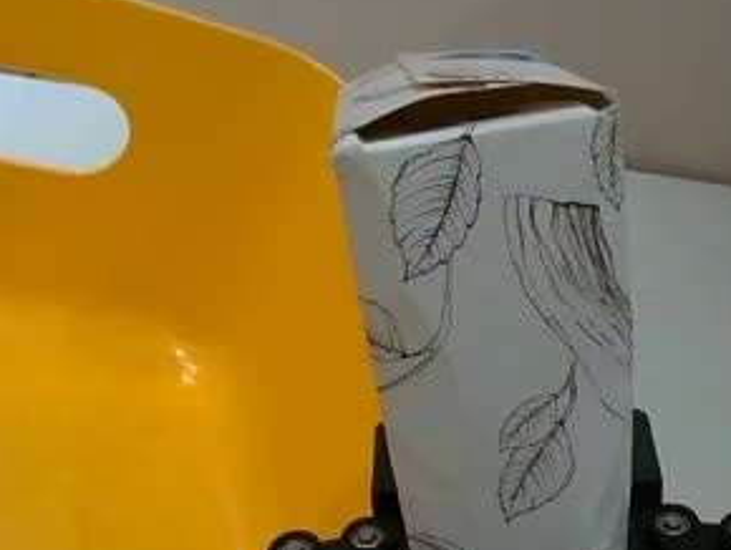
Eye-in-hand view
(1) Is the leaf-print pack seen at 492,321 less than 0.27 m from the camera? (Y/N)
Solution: Y
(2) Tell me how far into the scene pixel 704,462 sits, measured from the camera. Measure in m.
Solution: Around 0.393 m.
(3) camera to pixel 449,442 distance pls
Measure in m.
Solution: Approximately 0.129 m.
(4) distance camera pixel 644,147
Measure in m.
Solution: Estimated at 0.563 m.
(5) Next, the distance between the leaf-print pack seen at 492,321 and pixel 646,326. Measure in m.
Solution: Around 0.350 m, point to point.
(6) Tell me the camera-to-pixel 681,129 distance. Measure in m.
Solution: Looks like 0.559 m.
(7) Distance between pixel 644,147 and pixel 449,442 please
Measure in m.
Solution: Close to 0.469 m.
